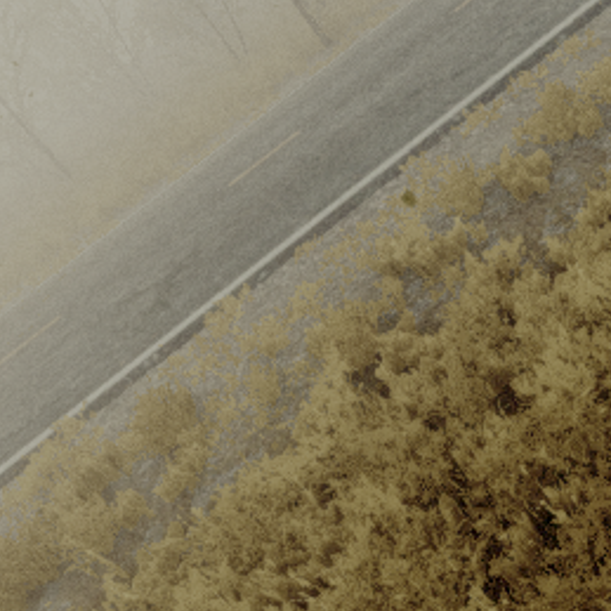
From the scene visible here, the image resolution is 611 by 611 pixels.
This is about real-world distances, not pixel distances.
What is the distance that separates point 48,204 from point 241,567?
2048 cm

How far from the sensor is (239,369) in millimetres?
8494

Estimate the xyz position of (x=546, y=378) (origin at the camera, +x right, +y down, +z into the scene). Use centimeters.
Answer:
(157, 46, 475)

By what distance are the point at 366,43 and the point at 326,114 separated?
3358mm

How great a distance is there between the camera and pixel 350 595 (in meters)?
4.86

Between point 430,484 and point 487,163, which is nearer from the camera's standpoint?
point 430,484

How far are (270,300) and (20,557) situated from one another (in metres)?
3.52

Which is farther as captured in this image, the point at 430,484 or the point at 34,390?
the point at 34,390

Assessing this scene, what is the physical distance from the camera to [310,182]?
10825 millimetres

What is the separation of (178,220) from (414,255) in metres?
6.85

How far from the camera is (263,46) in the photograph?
878 inches

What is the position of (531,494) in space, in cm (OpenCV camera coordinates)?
(140, 114, 458)

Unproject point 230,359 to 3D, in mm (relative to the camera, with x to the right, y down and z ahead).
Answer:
(-759, 554, 8772)

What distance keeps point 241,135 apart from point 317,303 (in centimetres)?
834

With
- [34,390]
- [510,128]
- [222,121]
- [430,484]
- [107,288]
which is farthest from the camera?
[222,121]

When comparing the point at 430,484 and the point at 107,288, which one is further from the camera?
the point at 107,288

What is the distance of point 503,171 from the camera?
7115 mm

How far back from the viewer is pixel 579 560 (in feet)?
13.3

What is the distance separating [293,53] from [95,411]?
13165 millimetres

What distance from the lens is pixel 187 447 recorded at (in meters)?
7.77

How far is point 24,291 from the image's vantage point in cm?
1825

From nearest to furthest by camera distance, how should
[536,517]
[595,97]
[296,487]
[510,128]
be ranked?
[536,517] < [296,487] < [595,97] < [510,128]

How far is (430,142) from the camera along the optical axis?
9.48m
